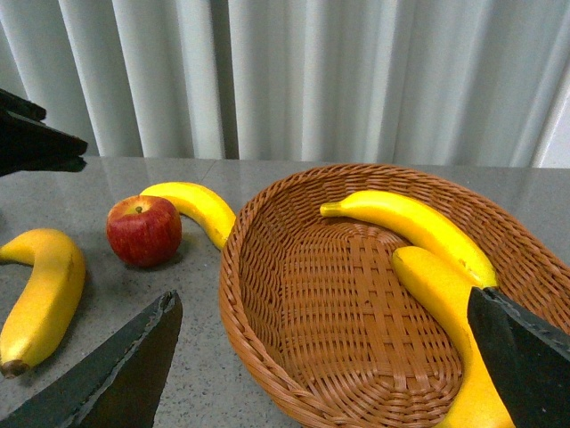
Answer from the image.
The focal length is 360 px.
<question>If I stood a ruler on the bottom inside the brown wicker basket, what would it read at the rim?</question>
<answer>5.7 cm.</answer>
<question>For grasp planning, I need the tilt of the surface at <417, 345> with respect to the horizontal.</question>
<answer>3°.</answer>
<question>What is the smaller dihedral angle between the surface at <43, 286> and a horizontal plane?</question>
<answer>3°.</answer>
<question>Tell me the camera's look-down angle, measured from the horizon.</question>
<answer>29°.</answer>
